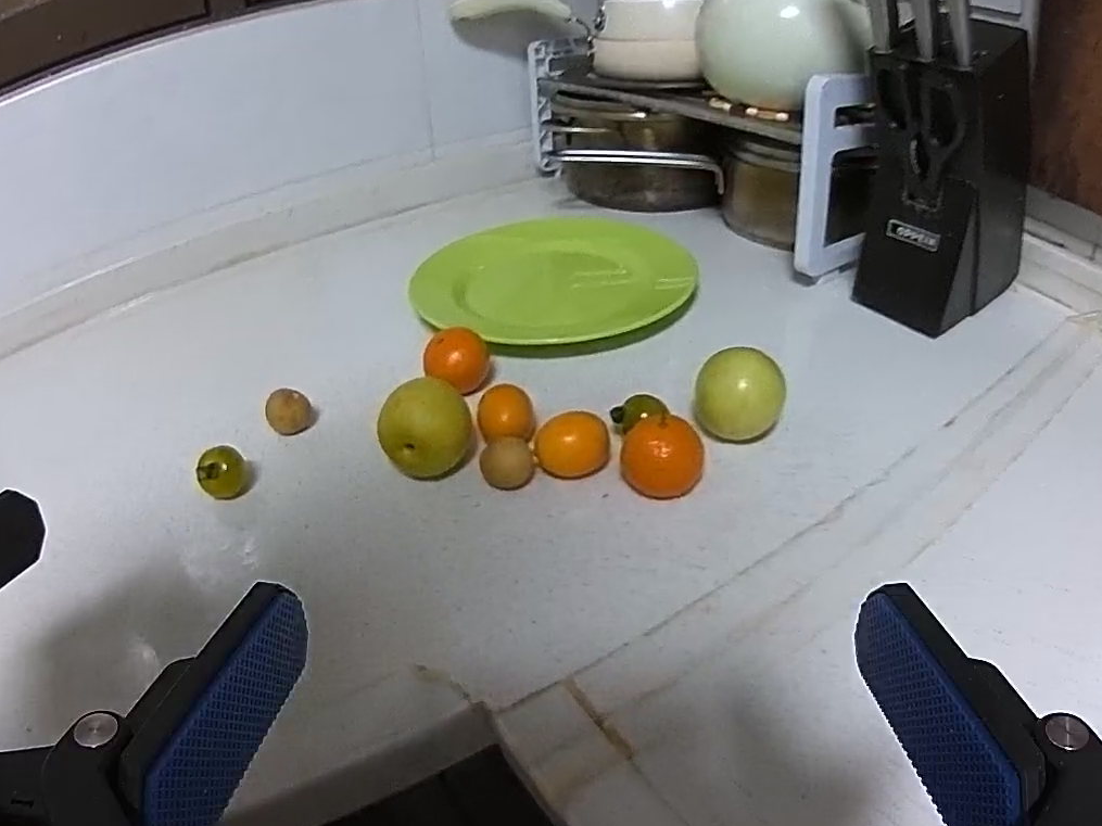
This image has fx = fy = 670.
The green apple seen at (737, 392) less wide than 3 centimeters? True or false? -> False
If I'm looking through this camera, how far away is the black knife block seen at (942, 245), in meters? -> About 0.413 meters
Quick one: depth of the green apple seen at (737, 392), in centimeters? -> About 33.6 centimeters
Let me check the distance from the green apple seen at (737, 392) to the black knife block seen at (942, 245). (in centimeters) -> About 21.3 centimeters
